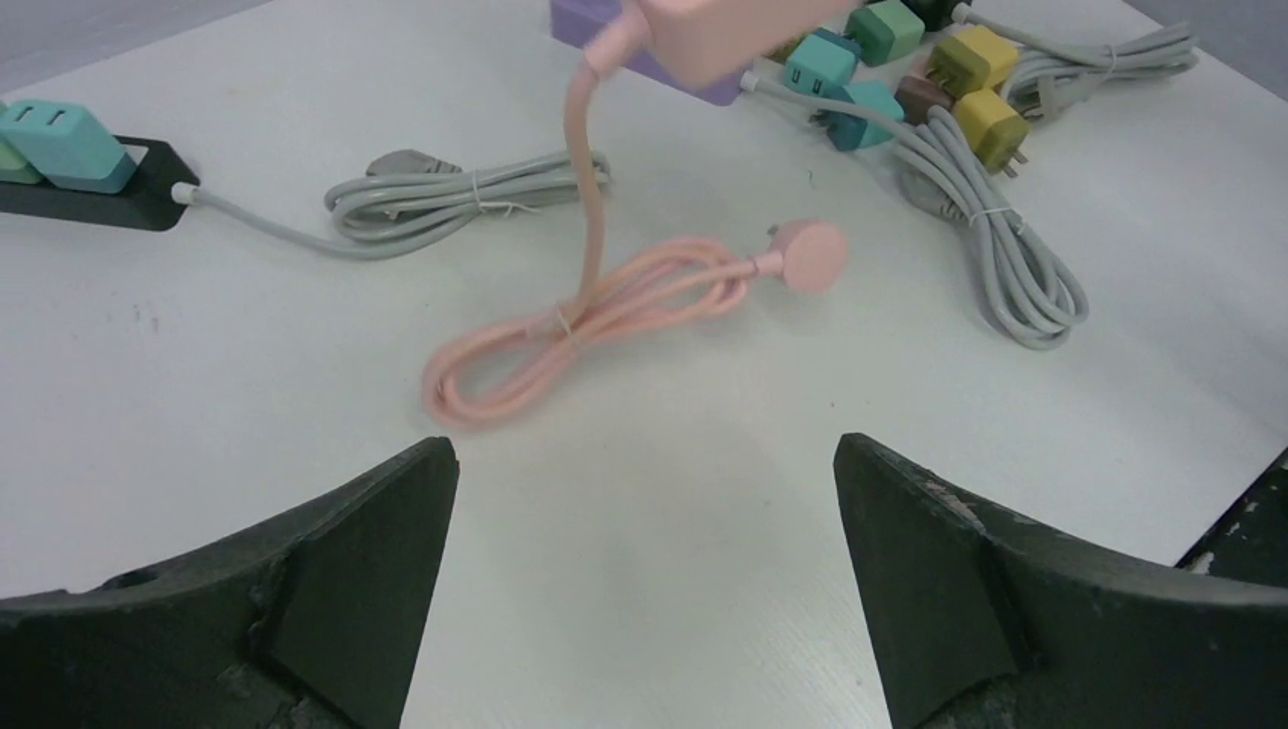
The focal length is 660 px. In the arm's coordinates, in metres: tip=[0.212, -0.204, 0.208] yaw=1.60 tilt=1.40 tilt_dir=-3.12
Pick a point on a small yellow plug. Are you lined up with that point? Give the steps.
Small yellow plug: pixel (972, 56)
Where the gripper would land if it went straight down: (638, 603)
Offset right in the picture ≈ 0.222 m
Offset up in the picture ≈ 0.339 m
Picture right, in the arm's axes = (cos(yaw), sin(yaw)) = (cos(1.60), sin(1.60)) = (-0.029, 1.000)
Picture up, in the arm's axes = (-sin(yaw), cos(yaw)) = (-1.000, -0.029)
Move = offset right × picture right + offset up × picture up = 0.222 × (-0.029, 1.000) + 0.339 × (-1.000, -0.029) = (-0.345, 0.212) m
Goal = tip + move = (0.212, -0.204) + (-0.345, 0.212) = (-0.133, 0.008) m
Distance to move = √((-0.345)² + 0.212²) = 0.405 m
Lined up (within 0.02 m)? 0.405 ≥ 0.02, so no
